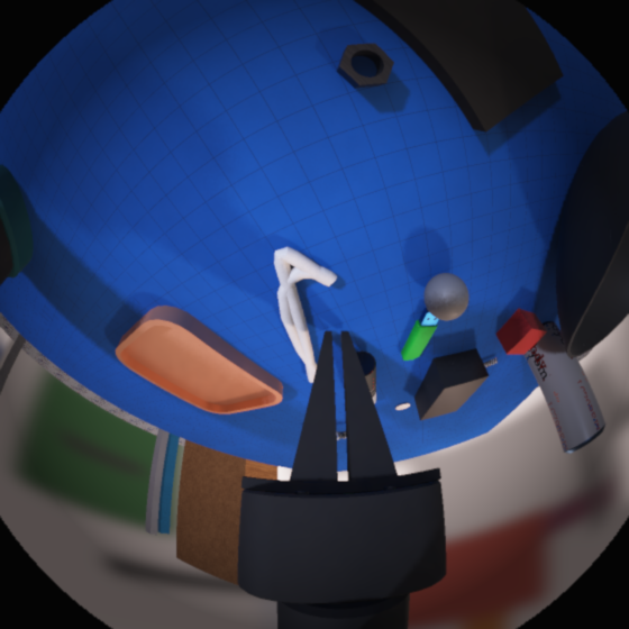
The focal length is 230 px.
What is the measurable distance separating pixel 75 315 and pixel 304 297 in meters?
0.196

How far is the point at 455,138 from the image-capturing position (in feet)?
0.207

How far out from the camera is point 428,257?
4.23 inches

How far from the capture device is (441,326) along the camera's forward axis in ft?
0.488

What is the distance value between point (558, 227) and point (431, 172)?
11.4 cm

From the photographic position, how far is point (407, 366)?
18.6 centimetres

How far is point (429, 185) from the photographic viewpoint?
8.0 centimetres

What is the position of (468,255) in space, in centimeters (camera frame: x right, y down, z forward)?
(8.5, -3.3, 10.6)

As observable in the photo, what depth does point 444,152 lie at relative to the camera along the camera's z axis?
68 millimetres

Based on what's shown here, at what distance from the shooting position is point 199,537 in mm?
786

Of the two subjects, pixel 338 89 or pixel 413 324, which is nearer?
pixel 338 89

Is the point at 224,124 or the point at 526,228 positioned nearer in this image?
the point at 224,124

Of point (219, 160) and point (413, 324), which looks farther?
point (413, 324)

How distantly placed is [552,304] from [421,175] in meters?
0.200

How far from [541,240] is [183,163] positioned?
20.2 cm

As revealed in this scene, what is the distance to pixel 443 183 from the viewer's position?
79 millimetres

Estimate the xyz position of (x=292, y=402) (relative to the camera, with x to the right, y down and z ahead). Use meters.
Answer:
(-0.023, 0.091, 0.227)
